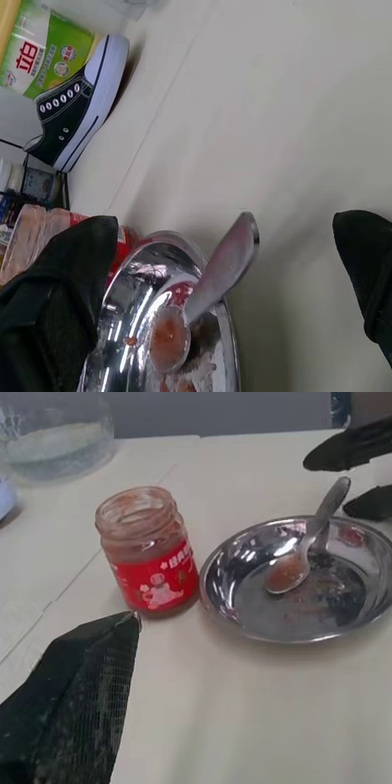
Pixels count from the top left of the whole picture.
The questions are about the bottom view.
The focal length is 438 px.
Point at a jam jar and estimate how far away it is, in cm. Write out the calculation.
Pixel: (149, 550)
Endpoints: (128, 489), (168, 612)
Apparent span = √((168 - 128)² + (612 - 489)²) = 129 px
Actual span ≈ 8.9 cm
Distance from the camera = focal length × actual span / apparent span = 438 × 8.9 / 129 = 30.2 cm
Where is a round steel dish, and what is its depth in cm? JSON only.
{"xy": [362, 590], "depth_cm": 29.3}
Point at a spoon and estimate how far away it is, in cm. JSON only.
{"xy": [311, 536], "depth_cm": 33.4}
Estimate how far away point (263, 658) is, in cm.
27.2
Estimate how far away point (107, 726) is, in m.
0.080
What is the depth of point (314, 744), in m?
0.222
